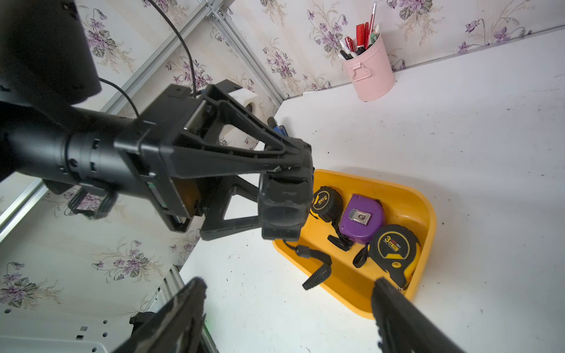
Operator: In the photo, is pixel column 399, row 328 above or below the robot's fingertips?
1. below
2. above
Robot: 1.
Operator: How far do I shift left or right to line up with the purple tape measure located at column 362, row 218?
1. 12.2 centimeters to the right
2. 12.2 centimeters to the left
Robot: 1.
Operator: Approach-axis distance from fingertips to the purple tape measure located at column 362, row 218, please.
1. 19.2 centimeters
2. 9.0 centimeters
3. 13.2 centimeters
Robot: 1.
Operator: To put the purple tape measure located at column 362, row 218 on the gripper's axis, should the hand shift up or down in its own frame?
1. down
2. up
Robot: 1.
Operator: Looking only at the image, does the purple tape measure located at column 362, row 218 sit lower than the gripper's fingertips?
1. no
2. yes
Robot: 1.
